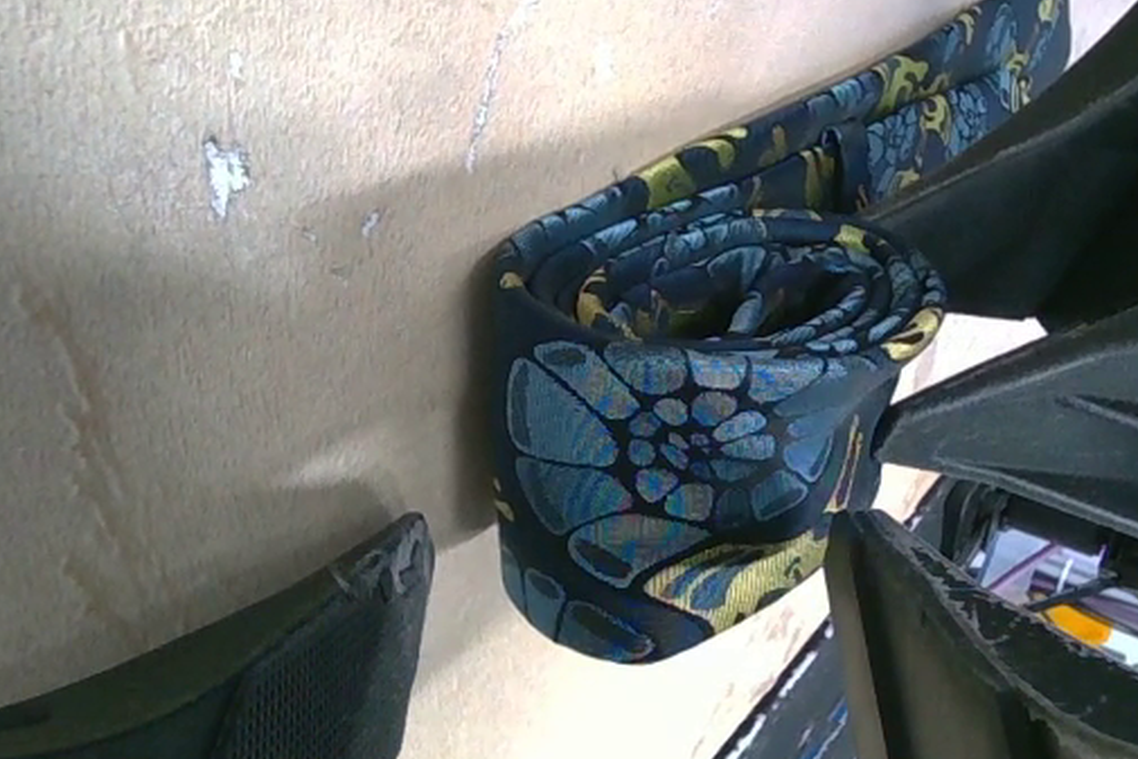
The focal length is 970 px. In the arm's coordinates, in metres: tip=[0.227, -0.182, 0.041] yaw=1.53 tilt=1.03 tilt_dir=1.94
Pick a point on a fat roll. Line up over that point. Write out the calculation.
Fat roll: at (699, 474)
Where the gripper would land: (648, 533)
Error right in the picture ≈ 0.002 m
Error up in the picture ≈ 0.012 m
Picture right, in the arm's axes = (cos(yaw), sin(yaw)) = (cos(1.53), sin(1.53)) = (0.041, 0.999)
Picture up, in the arm's axes = (-sin(yaw), cos(yaw)) = (-0.999, 0.041)
Move = error right × picture right + error up × picture up = 0.002 × (0.041, 0.999) + 0.012 × (-0.999, 0.041) = (-0.012, 0.002) m
New position = tip + move = (0.227, -0.182) + (-0.012, 0.002) = (0.215, -0.180) m
Length of the move = √((-0.012)² + 0.002²) = 0.012 m
Lined up before the move (within 0.02 m)? 0.012 < 0.02, so yes
